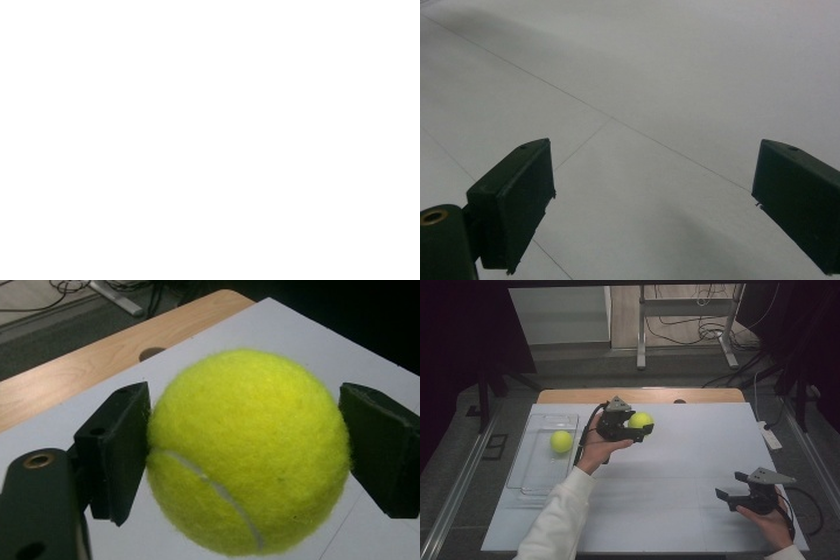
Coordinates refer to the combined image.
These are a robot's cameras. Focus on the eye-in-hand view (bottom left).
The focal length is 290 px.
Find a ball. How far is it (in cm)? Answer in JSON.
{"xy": [247, 450], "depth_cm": 8.2}
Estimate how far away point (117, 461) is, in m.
0.080
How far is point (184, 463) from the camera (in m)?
0.088
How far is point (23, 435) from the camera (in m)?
0.289
